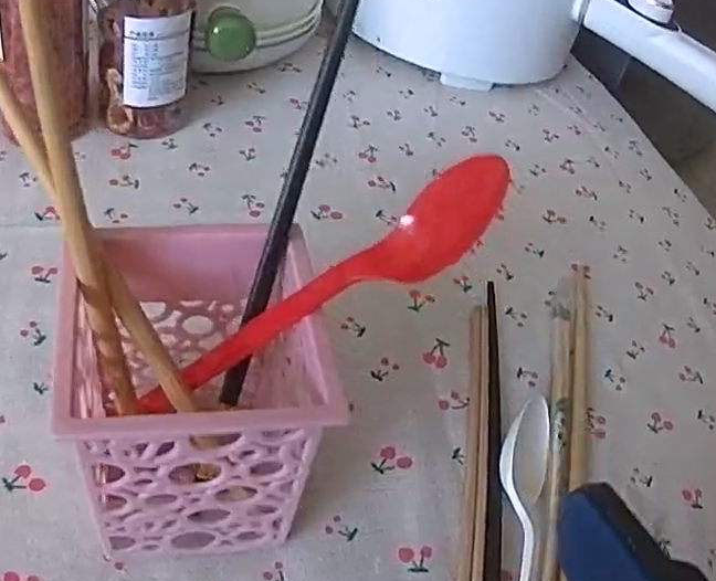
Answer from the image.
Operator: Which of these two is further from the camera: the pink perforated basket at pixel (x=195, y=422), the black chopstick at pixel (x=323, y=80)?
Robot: The black chopstick
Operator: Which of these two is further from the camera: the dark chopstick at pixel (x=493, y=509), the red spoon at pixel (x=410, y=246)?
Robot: The dark chopstick
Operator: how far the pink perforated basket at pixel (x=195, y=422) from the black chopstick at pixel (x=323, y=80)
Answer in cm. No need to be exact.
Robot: About 11cm
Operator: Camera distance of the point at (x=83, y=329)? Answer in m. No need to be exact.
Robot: About 0.19m
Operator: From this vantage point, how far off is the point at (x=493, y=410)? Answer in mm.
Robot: About 307mm
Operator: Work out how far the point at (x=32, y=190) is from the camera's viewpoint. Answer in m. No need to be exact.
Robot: About 0.34m
